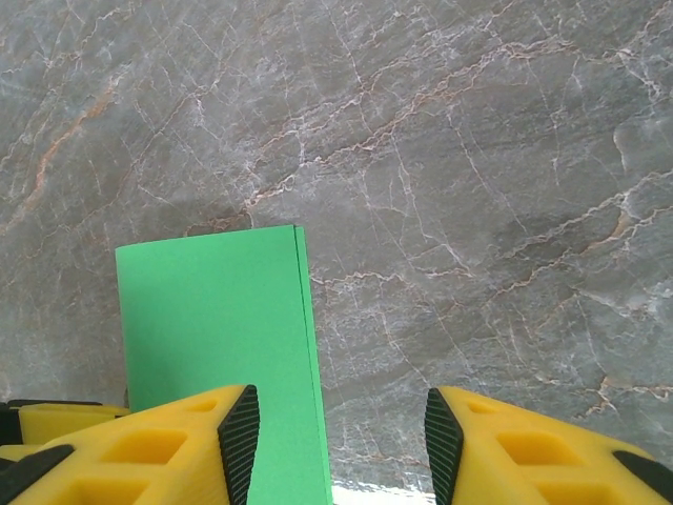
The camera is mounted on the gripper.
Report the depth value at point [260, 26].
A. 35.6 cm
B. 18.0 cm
B
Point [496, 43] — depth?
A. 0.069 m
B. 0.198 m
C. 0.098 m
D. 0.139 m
D
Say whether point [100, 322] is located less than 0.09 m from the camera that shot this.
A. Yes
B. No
B
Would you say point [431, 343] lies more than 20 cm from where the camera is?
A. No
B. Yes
A
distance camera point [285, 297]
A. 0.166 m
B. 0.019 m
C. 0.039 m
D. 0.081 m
A
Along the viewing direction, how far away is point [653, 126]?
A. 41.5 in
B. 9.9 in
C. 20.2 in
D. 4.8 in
D
